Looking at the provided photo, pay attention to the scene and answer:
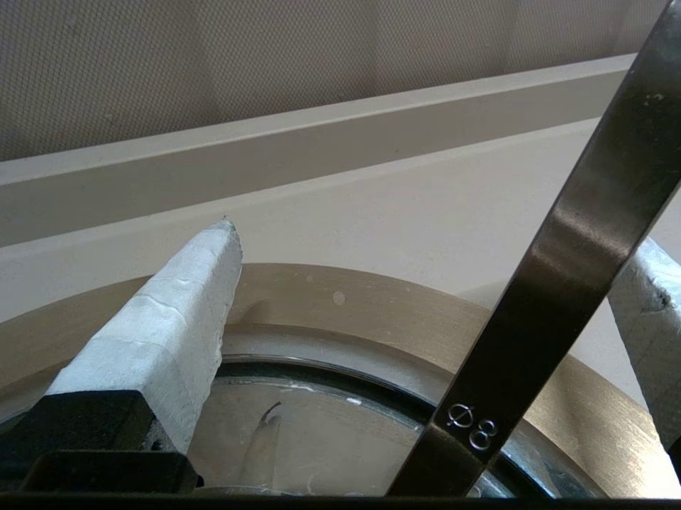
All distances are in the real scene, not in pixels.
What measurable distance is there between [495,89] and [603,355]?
0.132 m

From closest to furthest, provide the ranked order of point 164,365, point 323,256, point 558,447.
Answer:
1. point 164,365
2. point 558,447
3. point 323,256

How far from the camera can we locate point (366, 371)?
14.2 centimetres

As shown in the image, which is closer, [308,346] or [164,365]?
[164,365]

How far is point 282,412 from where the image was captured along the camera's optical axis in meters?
0.139

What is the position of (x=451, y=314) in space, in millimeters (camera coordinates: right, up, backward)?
(38, -20, -154)

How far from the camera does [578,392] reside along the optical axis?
0.135 m

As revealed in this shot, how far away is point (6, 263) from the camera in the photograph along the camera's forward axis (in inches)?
7.40

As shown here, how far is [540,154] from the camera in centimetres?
22.5

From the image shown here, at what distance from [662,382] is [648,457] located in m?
0.052

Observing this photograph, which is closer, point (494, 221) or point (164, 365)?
point (164, 365)

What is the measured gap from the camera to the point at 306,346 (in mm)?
149

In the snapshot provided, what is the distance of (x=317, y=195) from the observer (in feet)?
0.679

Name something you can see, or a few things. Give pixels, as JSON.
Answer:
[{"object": "ring", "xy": [362, 305]}, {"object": "steel ladle handle", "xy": [582, 248]}]

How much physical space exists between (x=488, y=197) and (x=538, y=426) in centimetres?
10.9

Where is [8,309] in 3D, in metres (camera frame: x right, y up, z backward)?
(-0.119, -0.020, -0.174)

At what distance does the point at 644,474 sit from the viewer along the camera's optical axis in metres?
0.117

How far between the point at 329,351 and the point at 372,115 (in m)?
0.110
